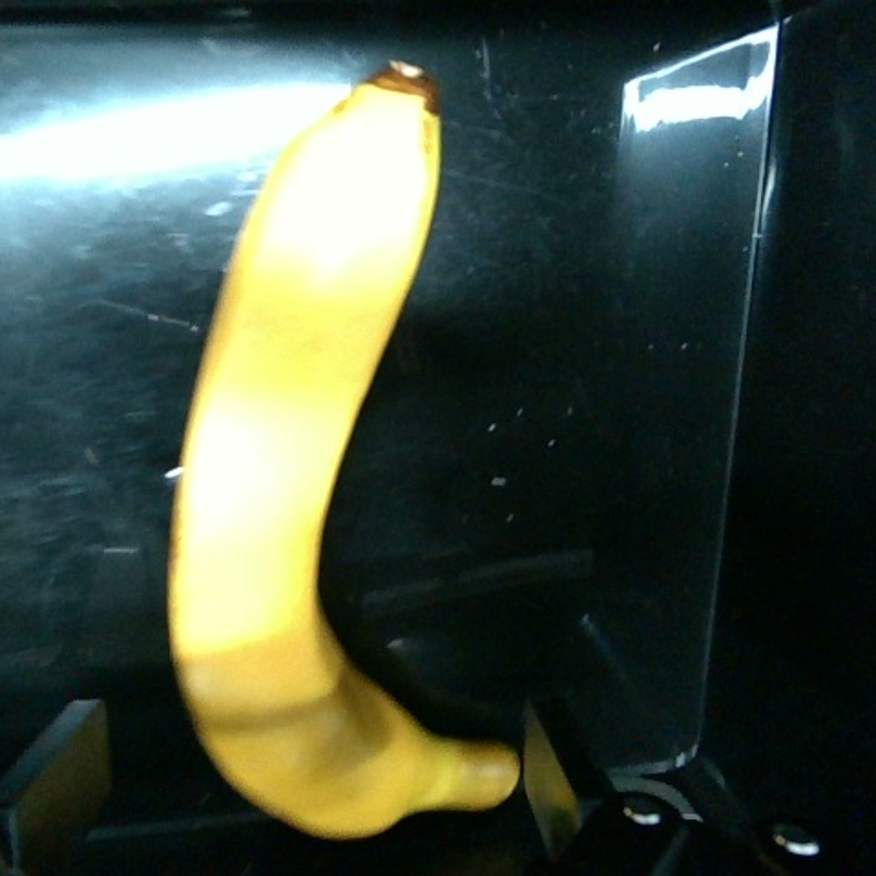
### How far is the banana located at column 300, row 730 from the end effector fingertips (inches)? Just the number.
0.3

